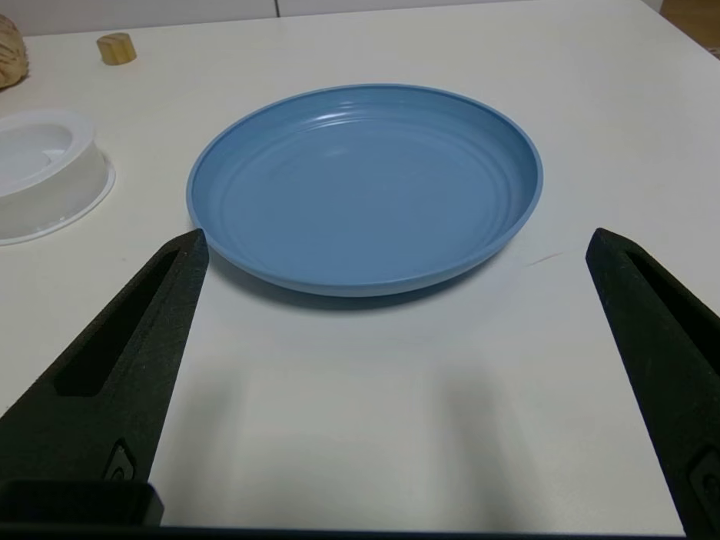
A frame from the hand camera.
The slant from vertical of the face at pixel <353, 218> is 89 deg.
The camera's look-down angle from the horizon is 45 deg.
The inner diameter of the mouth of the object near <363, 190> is 19.0 centimeters.
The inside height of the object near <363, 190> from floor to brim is 2.2 centimeters.
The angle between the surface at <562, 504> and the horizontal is 0 deg.
